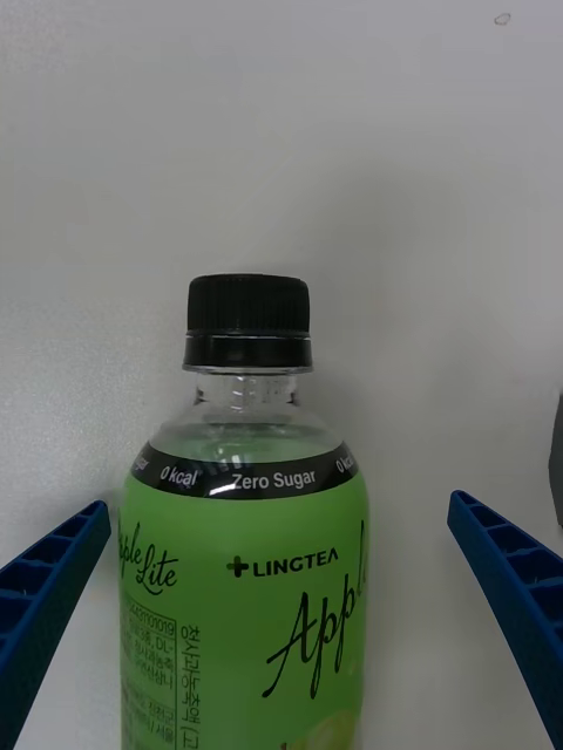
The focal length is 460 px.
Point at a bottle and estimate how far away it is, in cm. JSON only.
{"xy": [246, 586], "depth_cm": 8.9}
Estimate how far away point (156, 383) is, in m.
0.145
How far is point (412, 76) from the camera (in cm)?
15.3
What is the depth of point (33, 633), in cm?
9.3
